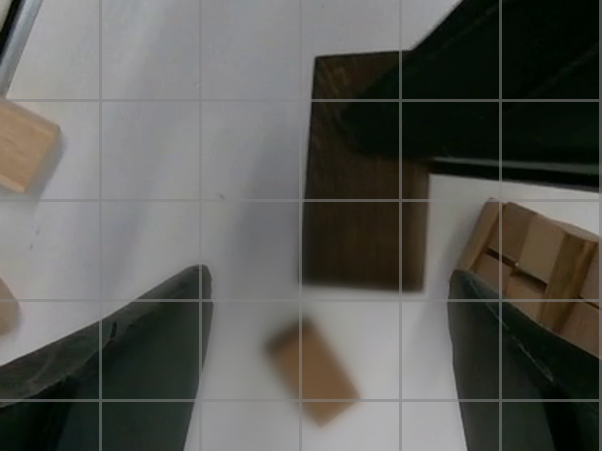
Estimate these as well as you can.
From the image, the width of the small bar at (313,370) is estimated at 30 mm.
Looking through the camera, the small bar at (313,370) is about 358 mm away.
